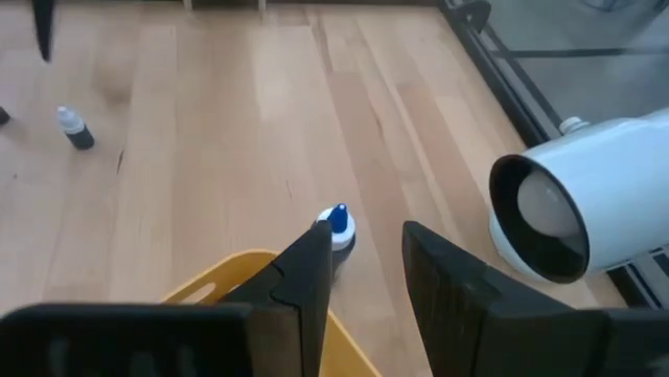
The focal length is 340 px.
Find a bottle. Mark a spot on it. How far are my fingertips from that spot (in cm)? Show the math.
Where the fingertips would meet: at (366, 245), depth ~ 10.9 cm
Bottle: at (73, 126), depth ~ 32.2 cm
Forward = object depth - fingertip depth = 32.2 - 10.9 = 21.3 cm
Right of the fingertips ~ -25.7 cm
Down from the fingertips ~ -7.6 cm
Straight-line distance = sqrt(forward**2 + right**2 + down**2) = sqrt(21.3**2 + (-25.7)**2 + (-7.6)**2) = 34.2 cm
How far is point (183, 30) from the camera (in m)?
0.467
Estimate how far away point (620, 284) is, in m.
0.343
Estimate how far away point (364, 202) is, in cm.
36.0
